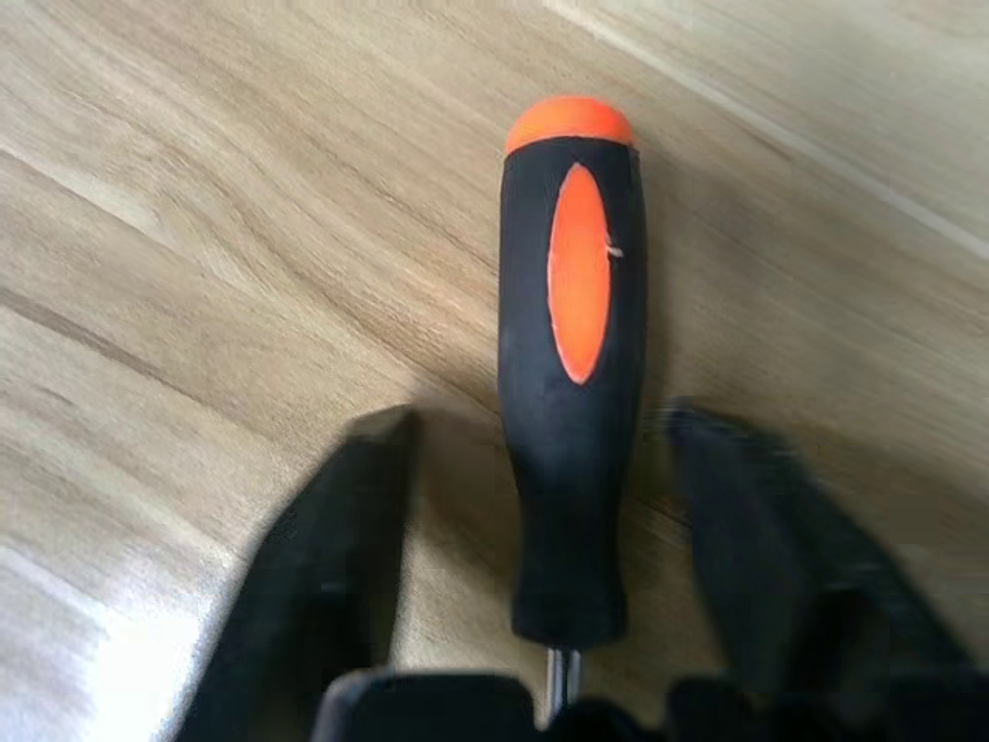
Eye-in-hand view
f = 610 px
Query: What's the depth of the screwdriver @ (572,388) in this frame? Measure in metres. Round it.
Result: approx. 0.09 metres
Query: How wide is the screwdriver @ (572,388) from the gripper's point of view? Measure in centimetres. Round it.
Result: approx. 2 centimetres
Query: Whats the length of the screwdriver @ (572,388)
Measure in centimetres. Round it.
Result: approx. 9 centimetres
